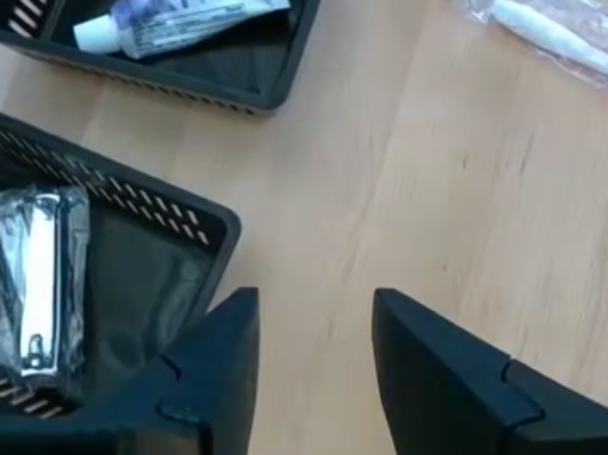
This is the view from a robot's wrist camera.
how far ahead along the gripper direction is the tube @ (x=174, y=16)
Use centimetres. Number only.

17.0

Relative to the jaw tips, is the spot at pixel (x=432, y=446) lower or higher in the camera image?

lower

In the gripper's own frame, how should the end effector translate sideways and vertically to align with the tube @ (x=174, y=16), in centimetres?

left by 5.2; up by 5.6

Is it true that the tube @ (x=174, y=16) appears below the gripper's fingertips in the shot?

no

